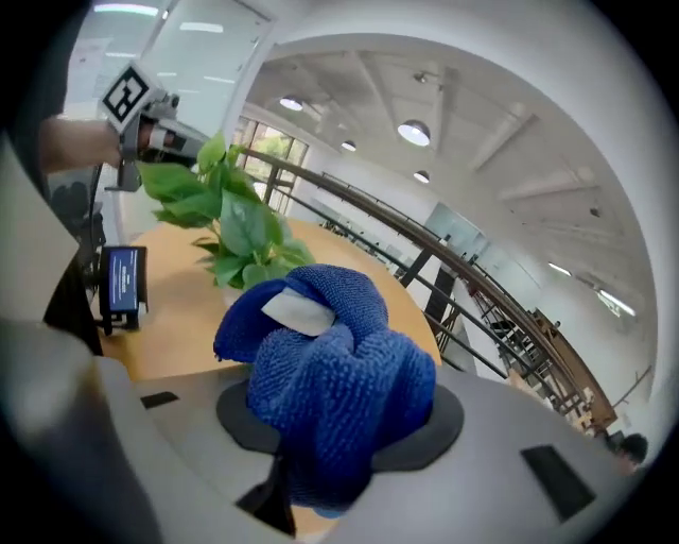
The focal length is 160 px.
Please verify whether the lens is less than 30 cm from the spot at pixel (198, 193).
yes
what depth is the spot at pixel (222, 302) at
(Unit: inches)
About 9.4 in from the camera.
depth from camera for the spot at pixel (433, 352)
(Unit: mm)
I'd estimate 404 mm.
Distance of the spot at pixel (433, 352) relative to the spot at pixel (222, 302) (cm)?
That's roughly 53.4 cm.
